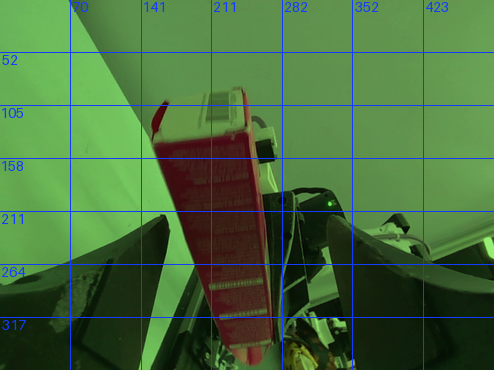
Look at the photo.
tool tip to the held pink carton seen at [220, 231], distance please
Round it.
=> Distance is 2 centimeters.
